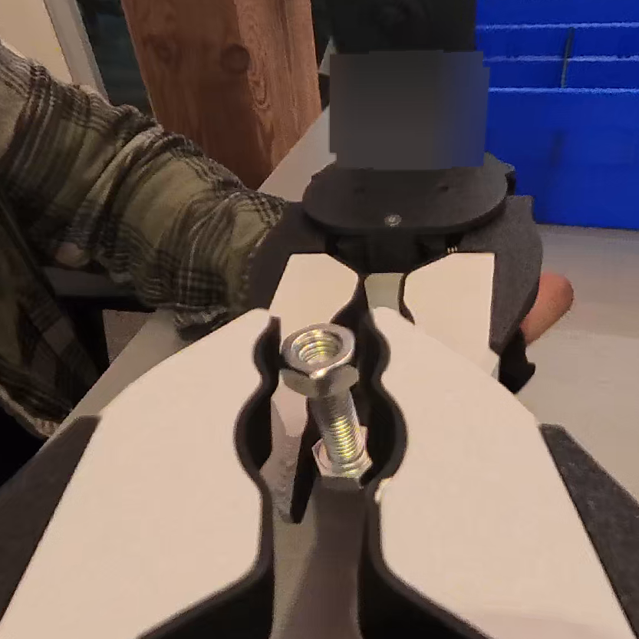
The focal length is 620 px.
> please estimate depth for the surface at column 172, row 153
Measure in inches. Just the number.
17.3
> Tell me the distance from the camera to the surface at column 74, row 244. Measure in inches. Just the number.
17.7
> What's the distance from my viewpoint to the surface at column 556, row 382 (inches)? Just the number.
13.6
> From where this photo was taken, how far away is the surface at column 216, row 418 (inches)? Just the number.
3.7
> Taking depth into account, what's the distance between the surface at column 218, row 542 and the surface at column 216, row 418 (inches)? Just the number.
1.0
